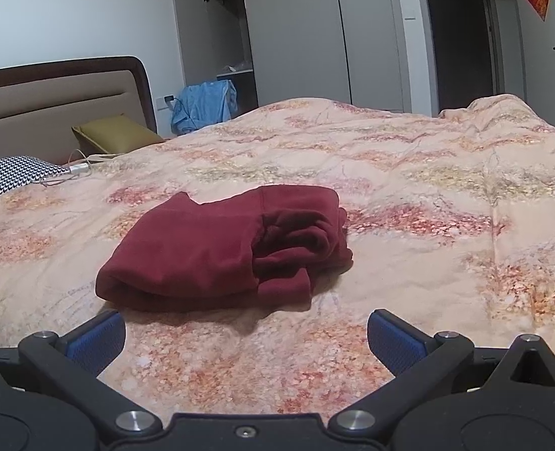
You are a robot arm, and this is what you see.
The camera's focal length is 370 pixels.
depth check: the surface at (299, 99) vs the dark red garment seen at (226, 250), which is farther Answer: The surface at (299, 99).
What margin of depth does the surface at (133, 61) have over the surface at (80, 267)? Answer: 1.73 meters.
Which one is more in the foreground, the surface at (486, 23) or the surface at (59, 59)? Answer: The surface at (59, 59).
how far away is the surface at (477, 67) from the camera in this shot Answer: 3.68 meters.
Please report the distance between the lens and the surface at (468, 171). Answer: 0.67 meters.
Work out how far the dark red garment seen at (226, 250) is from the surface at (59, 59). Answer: 2.24 meters.
